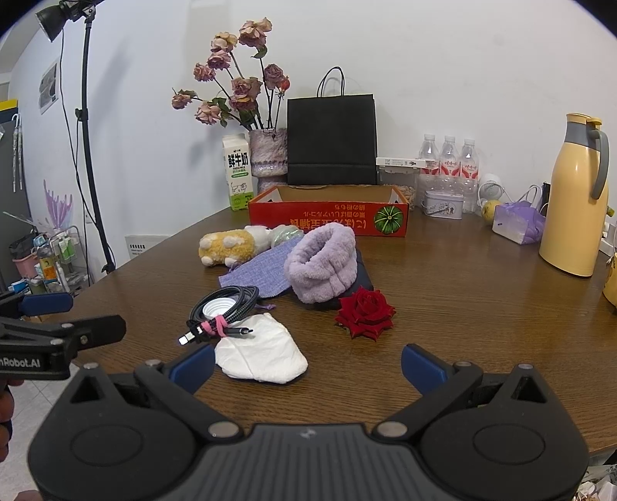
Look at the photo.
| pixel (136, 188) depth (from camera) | 112.9 cm |
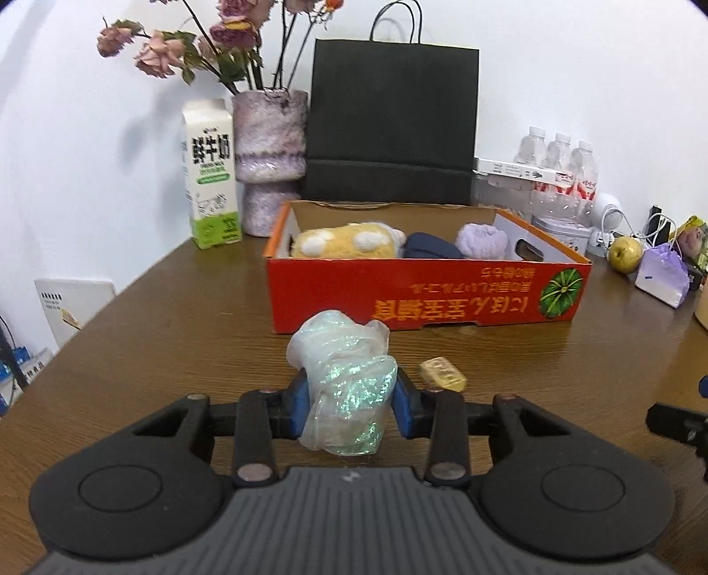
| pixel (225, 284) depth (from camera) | 36.9 cm |
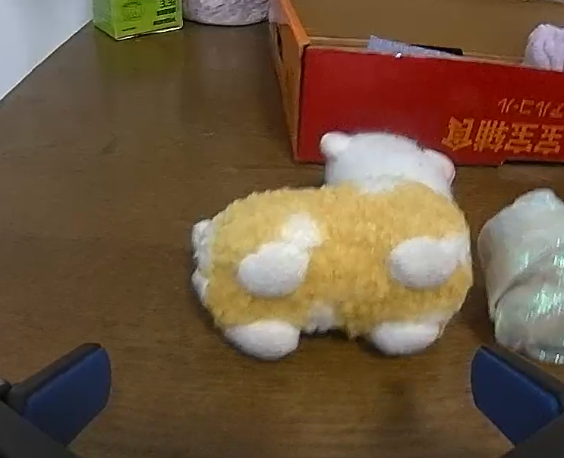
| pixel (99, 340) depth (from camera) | 21.3 cm |
